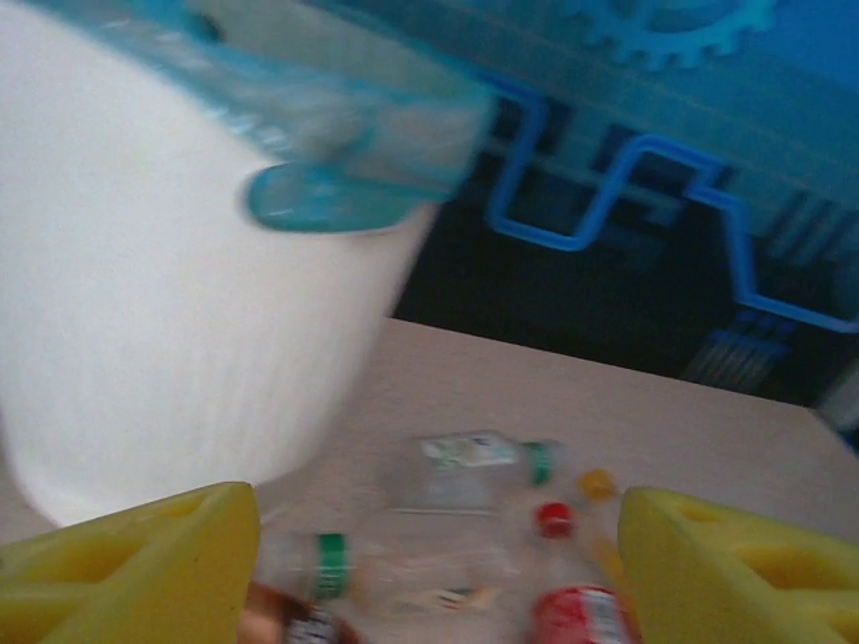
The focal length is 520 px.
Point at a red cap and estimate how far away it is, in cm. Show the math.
Location: (553, 515)
Edges: (537, 520), (573, 520)
Size in pixels = 573 - 537 = 36 px
Real size ~ 2.8 cm
Distance from the camera = focal length * real size / size in pixels = 520 * 2.8 / 36 = 40.4 cm
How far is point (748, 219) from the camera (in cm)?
62.7
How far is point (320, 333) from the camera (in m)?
0.23
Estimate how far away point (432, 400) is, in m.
0.54
